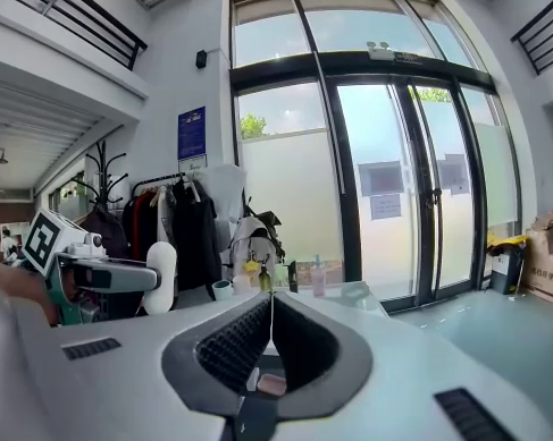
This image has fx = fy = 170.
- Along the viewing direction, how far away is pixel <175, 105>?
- Depth: 1.34 m.
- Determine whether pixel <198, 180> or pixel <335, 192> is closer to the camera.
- Pixel <198, 180>, by the look of it.
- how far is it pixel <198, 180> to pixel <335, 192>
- Around 1.18 m, point to point.
